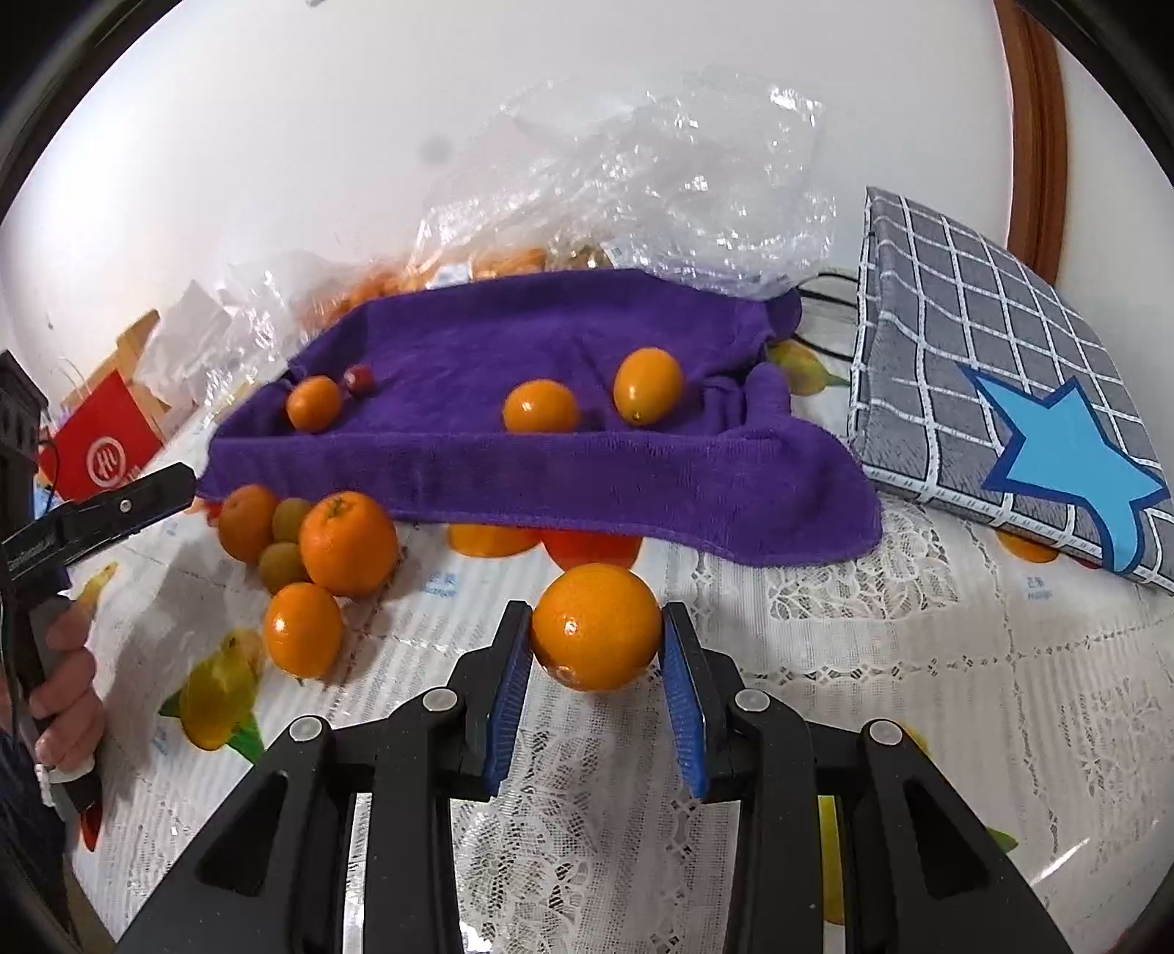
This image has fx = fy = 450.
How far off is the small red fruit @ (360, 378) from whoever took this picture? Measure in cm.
27.1 cm
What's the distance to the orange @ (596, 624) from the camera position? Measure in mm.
104 mm
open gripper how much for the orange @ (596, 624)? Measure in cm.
3.4 cm
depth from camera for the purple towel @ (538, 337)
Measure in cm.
29.9 cm
